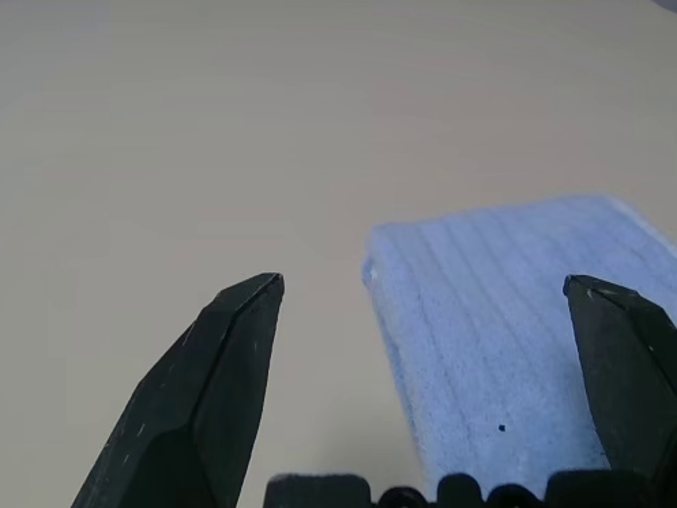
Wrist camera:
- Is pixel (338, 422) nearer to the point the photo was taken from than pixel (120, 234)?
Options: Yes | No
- Yes
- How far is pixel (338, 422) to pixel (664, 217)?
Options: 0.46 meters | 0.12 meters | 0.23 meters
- 0.23 meters
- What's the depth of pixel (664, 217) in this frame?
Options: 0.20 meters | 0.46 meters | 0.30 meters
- 0.30 meters
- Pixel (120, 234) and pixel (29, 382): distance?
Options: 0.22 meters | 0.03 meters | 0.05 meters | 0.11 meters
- 0.11 meters
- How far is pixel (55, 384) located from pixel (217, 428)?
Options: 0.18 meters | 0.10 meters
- 0.18 meters
